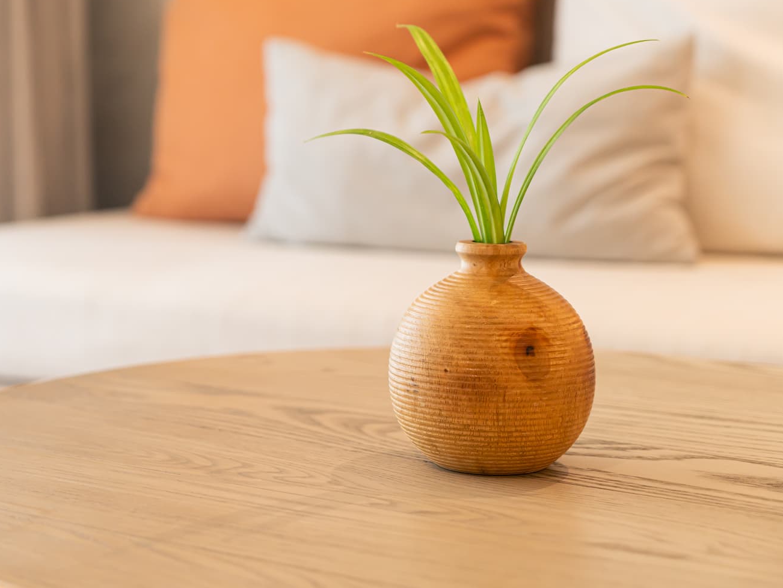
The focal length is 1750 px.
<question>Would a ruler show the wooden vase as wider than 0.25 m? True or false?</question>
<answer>False.</answer>
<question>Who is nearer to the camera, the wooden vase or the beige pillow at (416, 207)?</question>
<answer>Should be the wooden vase.</answer>
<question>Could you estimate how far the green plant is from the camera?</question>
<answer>1.043 m or so.</answer>
